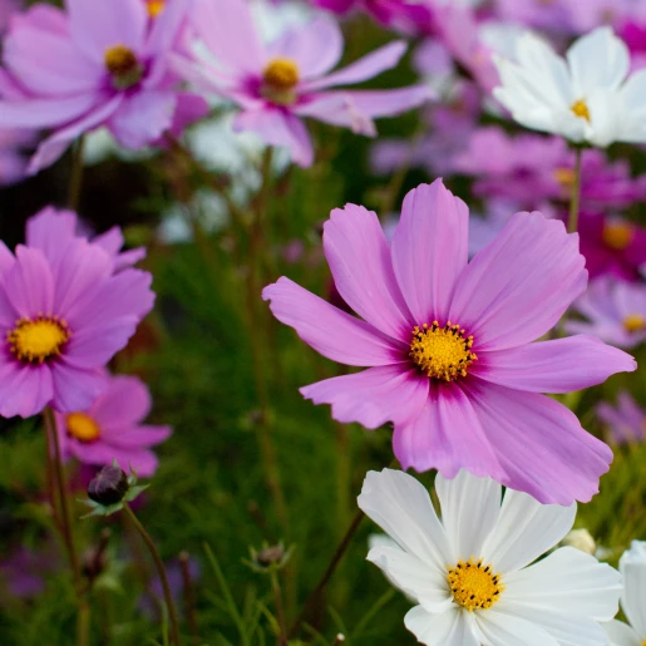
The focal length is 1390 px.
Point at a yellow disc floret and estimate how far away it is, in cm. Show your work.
Position in the image: (442, 350)
Opposite edges: (412, 339), (473, 361)
Size in the image = √((473 - 412)² + (361 - 339)²) = 65 px
Actual size ≈ 1.4 cm
Distance from the camera = focal length × actual size / size in the image = 1390 × 1.4 / 65 = 29.9 cm
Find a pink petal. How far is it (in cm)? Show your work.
Position in the image: (553, 365)
Opposite edges: (472, 369), (634, 360)
Size in the image = √((634 - 472)² + (369 - 360)²) = 162 px
Actual size ≈ 3.5 cm
Distance from the camera = focal length × actual size / size in the image = 1390 × 3.5 / 162 = 30.0 cm
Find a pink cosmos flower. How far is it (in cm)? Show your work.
Position in the image: (459, 344)
Opposite edges: (326, 233), (607, 467)
Size in the image = √((607 - 326)² + (467 - 233)²) = 366 px
Actual size ≈ 7.9 cm
Distance from the camera = focal length × actual size / size in the image = 1390 × 7.9 / 366 = 30.0 cm
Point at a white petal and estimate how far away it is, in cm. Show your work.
Position in the image: (566, 586)
Opposite edges: (506, 586), (621, 587)
Size in the image = √((621 - 506)² + (587 - 586)²) = 115 px
Actual size ≈ 2.5 cm
Distance from the camera = focal length × actual size / size in the image = 1390 × 2.5 / 115 = 30.2 cm
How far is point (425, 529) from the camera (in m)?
0.297
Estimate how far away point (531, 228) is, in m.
0.305
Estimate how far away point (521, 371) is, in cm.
30.3
